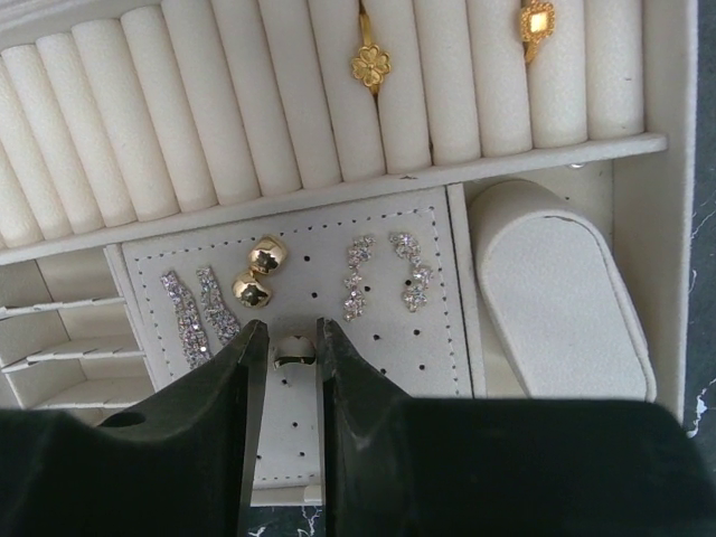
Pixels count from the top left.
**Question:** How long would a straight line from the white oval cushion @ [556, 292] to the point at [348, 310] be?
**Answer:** It comes to 5.7 cm.

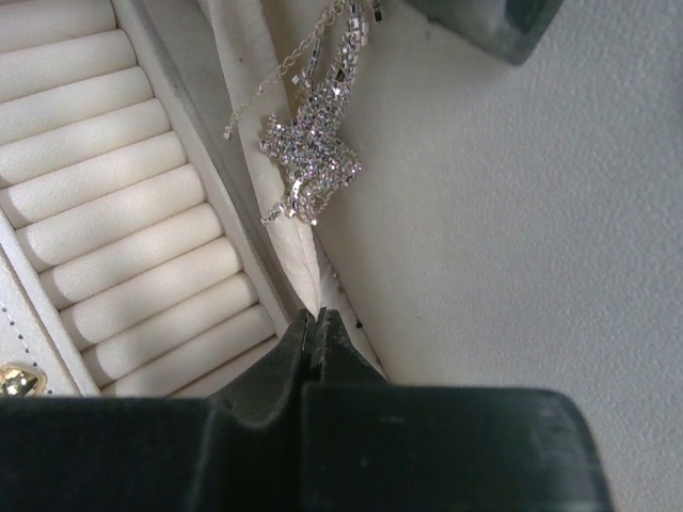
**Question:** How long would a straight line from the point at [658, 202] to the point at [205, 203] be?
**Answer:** It comes to 13.0 cm.

